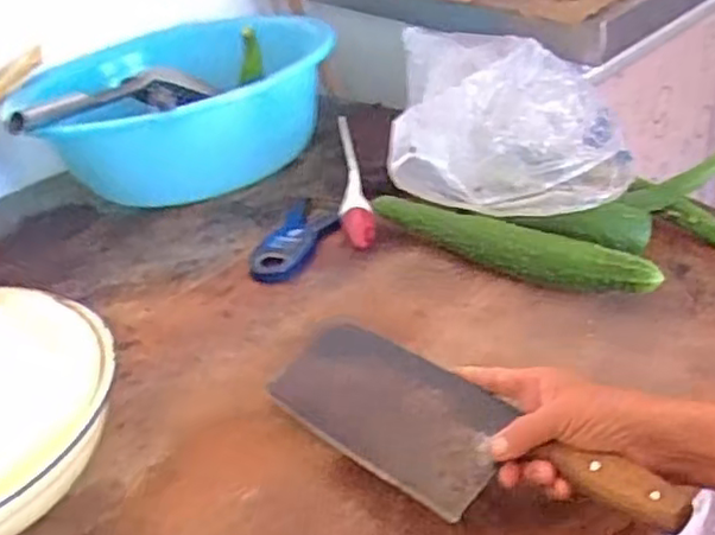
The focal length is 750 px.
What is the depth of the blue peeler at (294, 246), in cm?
78.7
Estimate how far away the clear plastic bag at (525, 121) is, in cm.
80.1
